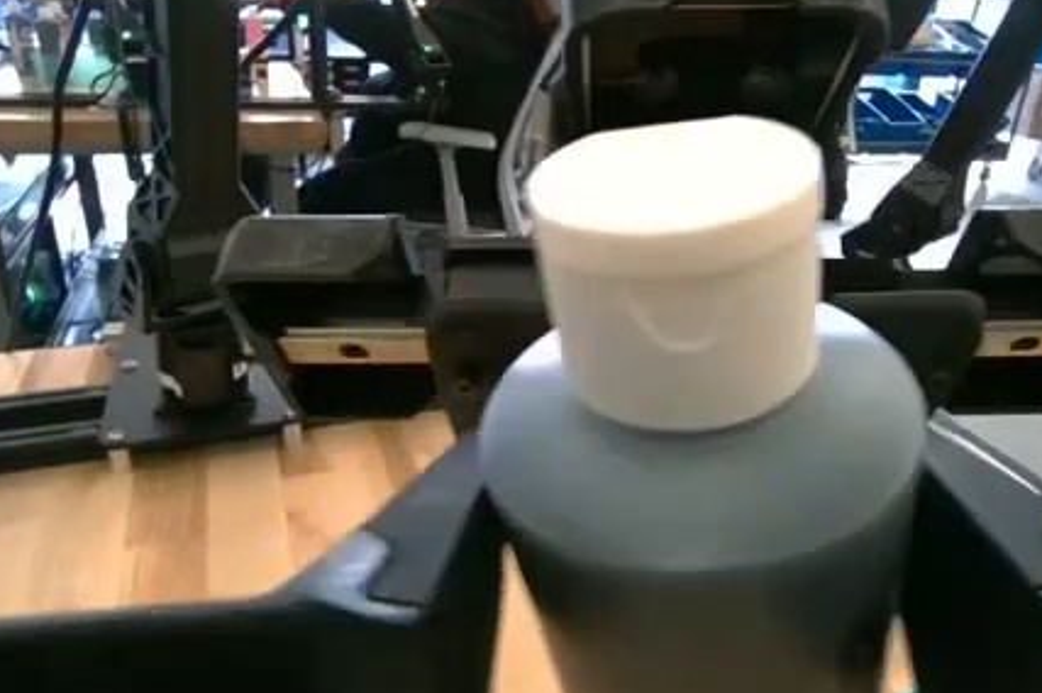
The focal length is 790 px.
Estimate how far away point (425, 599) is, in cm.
6.2
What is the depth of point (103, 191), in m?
2.663
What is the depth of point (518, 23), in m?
2.001
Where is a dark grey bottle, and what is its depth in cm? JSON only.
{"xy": [711, 542], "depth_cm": 7.1}
